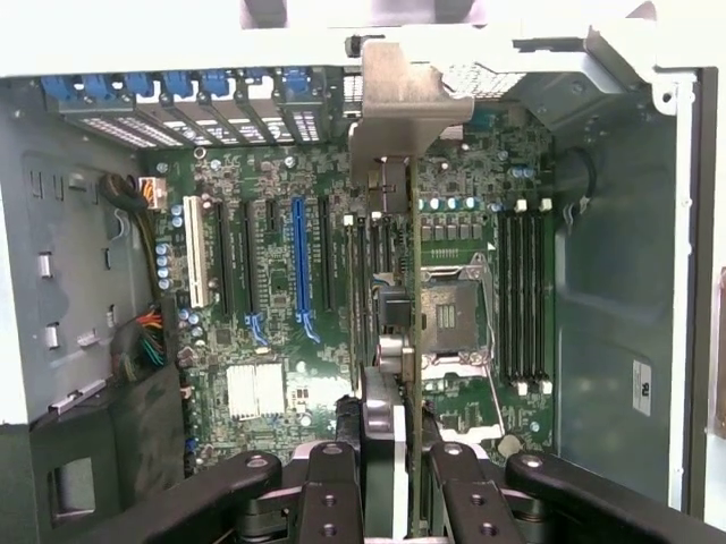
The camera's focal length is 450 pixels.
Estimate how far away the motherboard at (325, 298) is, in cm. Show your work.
Actual span ≈ 30.4 cm
Edges: (178, 312), (552, 278)
Span in the image = √((552 - 178)² + (312 - 278)²) = 376 px
Depth = focal length · actual span / span in the image = 450 · 30.4 / 376 = 36.4 cm
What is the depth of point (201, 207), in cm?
34.8
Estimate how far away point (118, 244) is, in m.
0.314
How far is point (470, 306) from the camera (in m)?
0.364
